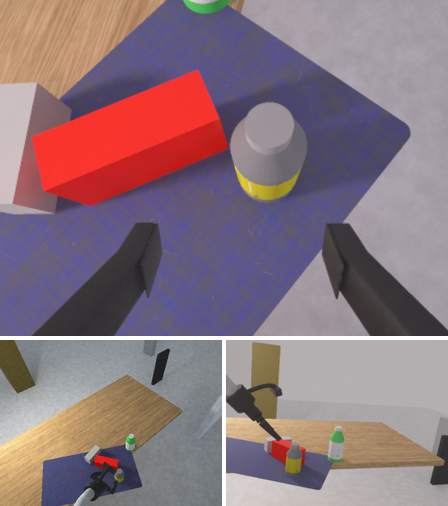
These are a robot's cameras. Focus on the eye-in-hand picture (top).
how far the bottle @ (268, 152) from gripper fingers
No need to be exact.
Around 7 cm, I'd say.
how far the block @ (130, 142) from gripper fingers
No need to be exact.
Around 15 cm, I'd say.
